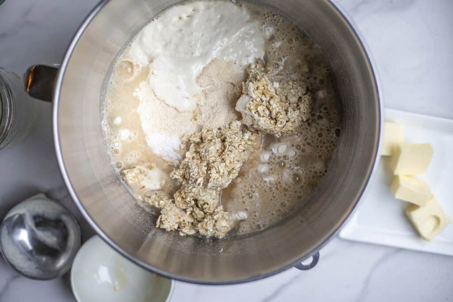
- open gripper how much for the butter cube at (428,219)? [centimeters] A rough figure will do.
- 3 centimeters.
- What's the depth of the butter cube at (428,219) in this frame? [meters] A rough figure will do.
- 0.39 meters.
